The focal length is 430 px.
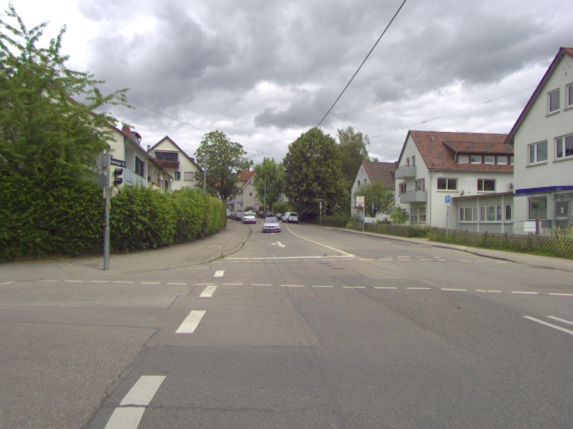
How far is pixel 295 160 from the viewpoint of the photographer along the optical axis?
7465cm

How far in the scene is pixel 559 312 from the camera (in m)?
7.45

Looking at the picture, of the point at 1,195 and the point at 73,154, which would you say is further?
the point at 73,154

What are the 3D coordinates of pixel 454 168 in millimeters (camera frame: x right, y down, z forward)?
(16917, -4552, 45452)

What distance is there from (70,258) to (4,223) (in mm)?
2380

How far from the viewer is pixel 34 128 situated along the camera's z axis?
1406cm

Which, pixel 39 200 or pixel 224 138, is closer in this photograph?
pixel 39 200

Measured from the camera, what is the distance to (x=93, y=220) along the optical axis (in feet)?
52.2

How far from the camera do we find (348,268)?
12.9 m

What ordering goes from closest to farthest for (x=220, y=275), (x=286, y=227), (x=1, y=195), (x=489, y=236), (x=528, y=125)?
(x=220, y=275) → (x=1, y=195) → (x=489, y=236) → (x=528, y=125) → (x=286, y=227)

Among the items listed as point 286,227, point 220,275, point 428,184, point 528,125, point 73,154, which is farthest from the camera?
point 428,184

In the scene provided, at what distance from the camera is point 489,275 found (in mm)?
11560

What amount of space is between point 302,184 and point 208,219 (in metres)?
46.6

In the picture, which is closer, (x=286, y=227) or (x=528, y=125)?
(x=528, y=125)

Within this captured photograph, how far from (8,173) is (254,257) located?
8906 mm

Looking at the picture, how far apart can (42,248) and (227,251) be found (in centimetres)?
732

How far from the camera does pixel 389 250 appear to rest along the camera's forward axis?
18.5 meters

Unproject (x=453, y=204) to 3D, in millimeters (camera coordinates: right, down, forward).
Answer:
(16762, -1007, 45421)

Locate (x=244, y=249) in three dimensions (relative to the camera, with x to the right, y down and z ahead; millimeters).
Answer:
(-1992, 1552, 19996)

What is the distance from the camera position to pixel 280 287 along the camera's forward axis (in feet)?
31.4

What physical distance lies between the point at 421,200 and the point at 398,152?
8.28m

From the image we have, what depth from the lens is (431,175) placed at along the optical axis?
4522 cm

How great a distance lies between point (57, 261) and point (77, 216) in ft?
6.47
